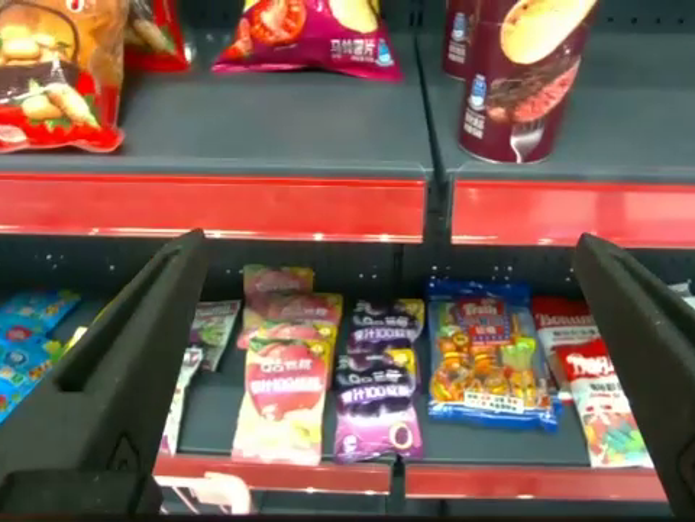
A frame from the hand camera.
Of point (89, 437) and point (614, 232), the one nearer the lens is point (89, 437).
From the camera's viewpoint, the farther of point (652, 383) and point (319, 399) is point (319, 399).
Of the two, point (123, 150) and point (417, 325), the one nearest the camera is point (123, 150).
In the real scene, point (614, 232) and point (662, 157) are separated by 6.4 cm, point to point.
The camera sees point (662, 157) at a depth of 30.5 cm.
